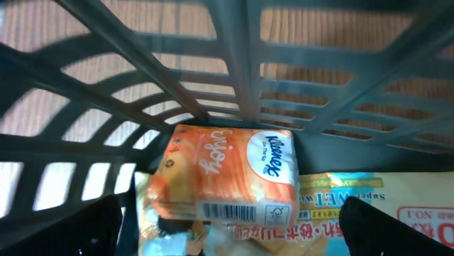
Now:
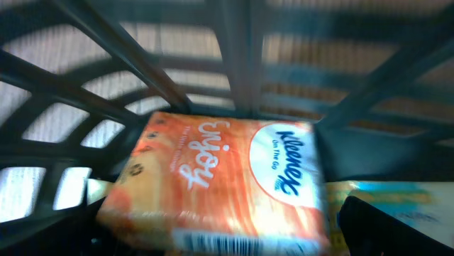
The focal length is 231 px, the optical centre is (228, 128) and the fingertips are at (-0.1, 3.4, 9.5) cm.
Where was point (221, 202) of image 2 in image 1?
[228, 182]
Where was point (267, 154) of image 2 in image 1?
[258, 151]
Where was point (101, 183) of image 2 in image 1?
[144, 175]
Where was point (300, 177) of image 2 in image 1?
[280, 165]
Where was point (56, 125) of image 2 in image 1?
[120, 134]
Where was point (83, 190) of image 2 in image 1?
[131, 180]
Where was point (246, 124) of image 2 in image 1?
[244, 132]
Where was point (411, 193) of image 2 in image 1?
[370, 180]
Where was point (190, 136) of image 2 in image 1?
[205, 140]
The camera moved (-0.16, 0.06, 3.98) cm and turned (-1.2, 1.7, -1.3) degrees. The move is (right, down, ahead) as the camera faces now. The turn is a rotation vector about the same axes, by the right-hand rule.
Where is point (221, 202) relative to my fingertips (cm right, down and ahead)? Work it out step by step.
Same point in image 1: (228, 182)
Lens distortion: small
With the camera's turn undone = (228, 182) rotated by (1.2, -1.7, 1.3) degrees = (220, 177)
Parallax in y = 177 − 202 = -25 px
Pixels from centre = 177 − 128 = 49 px
Depth = (focal length × move down − pixels from centre × move ahead) ÷ parallax = (231 × 0.06 − 49 × 3.98) ÷ (-25) = (13.86 − 195.02) ÷ (-25) = -181.16 ÷ (-25) = 7.2 cm
Right of the camera = (x − centre x) × depth ÷ focal length = (221 − 228) × 7.2 ÷ 231 = -0.2 cm
Down from the camera = (y − centre y) × depth ÷ focal length = (202 − 128) × 7.2 ÷ 231 = 2.3 cm
From the fingertips = (right, down, depth) − fingertips = (-0.2, 2.3, 7.2) − (-0.1, 3.4, 9.5) = (-0.1, -1.1, -2.3) cm
Between the fingers? no
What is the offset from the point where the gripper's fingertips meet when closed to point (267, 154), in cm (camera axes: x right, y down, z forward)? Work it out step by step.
Same point in image 1: (258, 151)
Lens distortion: small
With the camera's turn undone = (258, 151) rotated by (1.2, -1.7, 1.3) degrees = (251, 147)
Parallax in x = 251 − 267 = -16 px
Pixels from centre = 251 − 228 = 23 px
Depth = (focal length × move right − pixels from centre × move ahead) ÷ parallax = (231 × (-0.16) − 23 × 3.98) ÷ (-16) = (-36.96 − 91.54) ÷ (-16) = -128.5 ÷ (-16) = 8.0 cm
Right of the camera = (x − centre x) × depth ÷ focal length = (267 − 228) × 8.0 ÷ 231 = 1.4 cm
Down from the camera = (y − centre y) × depth ÷ focal length = (154 − 128) × 8.0 ÷ 231 = 0.9 cm
From the fingertips = (right, down, depth) − fingertips = (1.4, 0.9, 8.0) − (-0.1, 3.4, 9.5) = (1.5, -2.5, -1.5) cm
Between the fingers? no
